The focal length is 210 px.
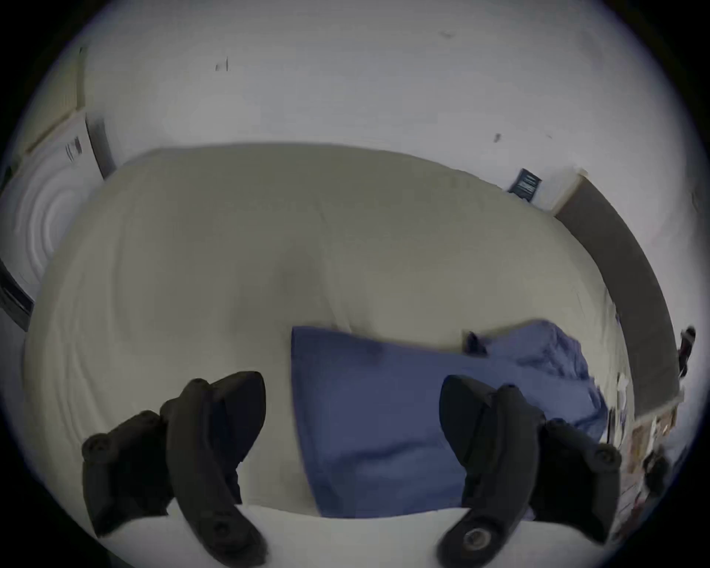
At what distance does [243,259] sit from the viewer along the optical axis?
0.800 feet

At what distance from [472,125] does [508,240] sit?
0.471 meters

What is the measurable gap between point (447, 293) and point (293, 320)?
20.9 centimetres

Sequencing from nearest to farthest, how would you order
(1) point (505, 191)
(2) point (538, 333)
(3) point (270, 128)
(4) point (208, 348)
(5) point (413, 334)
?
1. (4) point (208, 348)
2. (5) point (413, 334)
3. (2) point (538, 333)
4. (3) point (270, 128)
5. (1) point (505, 191)

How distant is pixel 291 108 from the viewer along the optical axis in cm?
47.1

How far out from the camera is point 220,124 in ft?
1.488

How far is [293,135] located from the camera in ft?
1.780

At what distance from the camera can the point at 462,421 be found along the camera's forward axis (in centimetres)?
6.6

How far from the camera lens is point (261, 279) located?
23.4 cm

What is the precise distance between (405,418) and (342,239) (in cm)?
24.0

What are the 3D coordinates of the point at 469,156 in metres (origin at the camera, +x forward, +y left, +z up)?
(0.632, -0.440, 0.492)

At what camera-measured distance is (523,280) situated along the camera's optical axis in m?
0.349

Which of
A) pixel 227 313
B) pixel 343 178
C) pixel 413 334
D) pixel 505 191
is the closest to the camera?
pixel 227 313

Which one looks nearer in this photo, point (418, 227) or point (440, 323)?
point (440, 323)

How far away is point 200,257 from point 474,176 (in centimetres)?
87.2

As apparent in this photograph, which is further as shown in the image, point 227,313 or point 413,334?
point 413,334

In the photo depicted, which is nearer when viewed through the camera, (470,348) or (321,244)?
(470,348)

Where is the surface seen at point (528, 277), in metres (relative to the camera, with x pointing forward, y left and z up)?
(0.361, -0.384, 0.017)

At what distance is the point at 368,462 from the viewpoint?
147mm

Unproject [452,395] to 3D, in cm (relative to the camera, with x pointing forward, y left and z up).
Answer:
(8.0, -4.4, -5.0)

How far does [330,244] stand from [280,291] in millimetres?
99

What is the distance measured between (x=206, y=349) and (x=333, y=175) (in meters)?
0.399

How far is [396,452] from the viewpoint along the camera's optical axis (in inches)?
6.11
